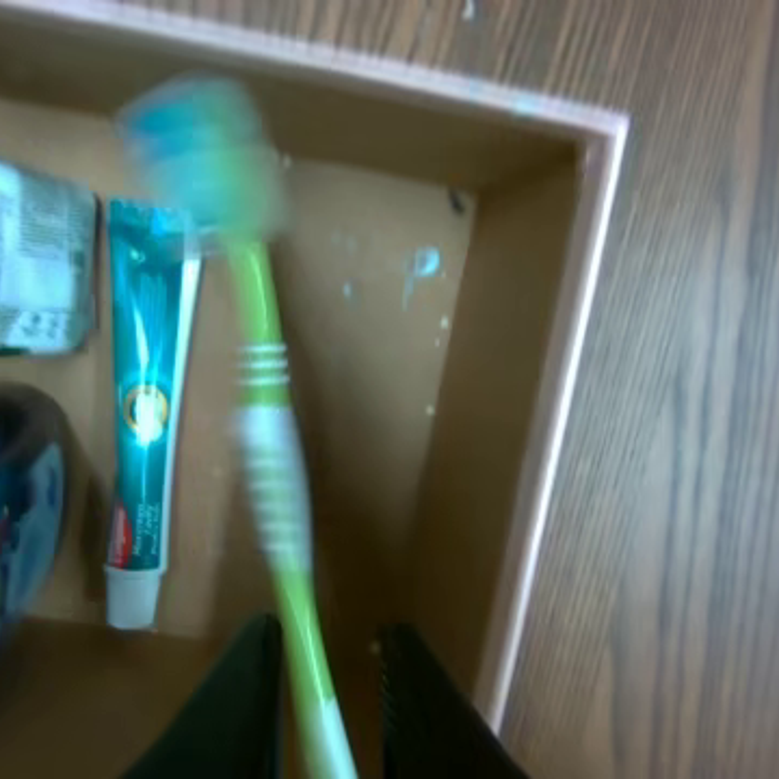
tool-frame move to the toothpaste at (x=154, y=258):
2.4 inches to the left, 0.3 inches up and 6.5 inches forward
